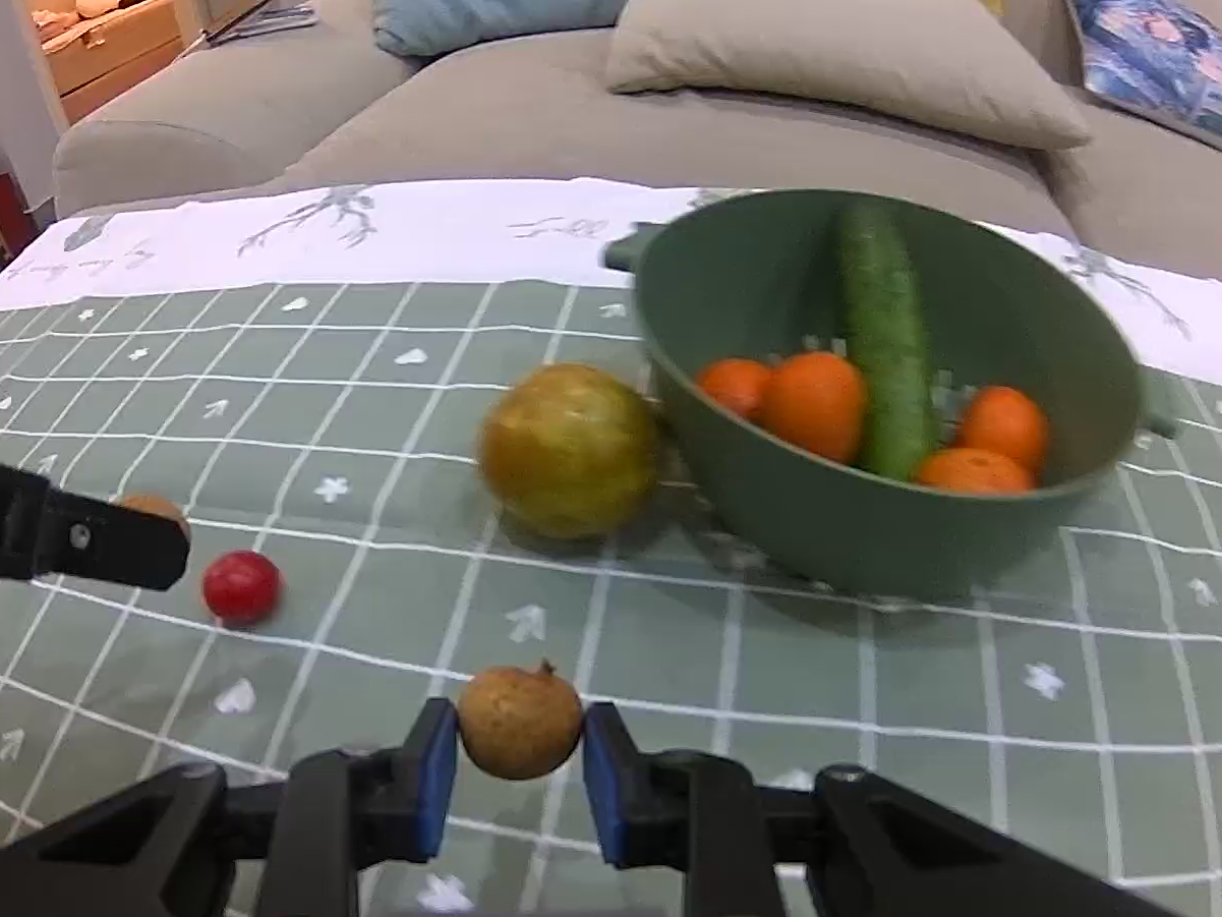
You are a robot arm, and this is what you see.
Input: Measured lengthwise in real life, which is shorter, the large yellow-green fruit at 569,448 or the red tomato at 240,581?
a: the red tomato b: the large yellow-green fruit
Output: a
Input: Tell me which way the red tomato at 240,581 should move sideways to be centred in the frame.
a: right b: left
Output: a
Input: Right or left: which way would the cucumber need to move to be horizontally centred in the frame?
a: left b: right
Output: a
Input: Which side is the red tomato at 240,581 on compared to the green bowl at 744,274 in the image, right or left?
a: right b: left
Output: b
